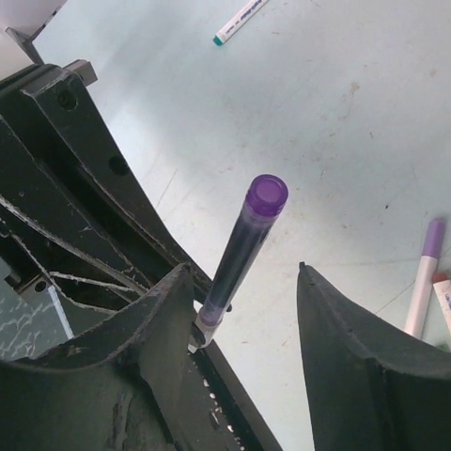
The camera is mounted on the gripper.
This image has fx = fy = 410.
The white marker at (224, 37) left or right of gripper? left
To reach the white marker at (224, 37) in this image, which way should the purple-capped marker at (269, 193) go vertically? up
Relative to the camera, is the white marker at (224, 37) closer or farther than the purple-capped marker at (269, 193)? farther
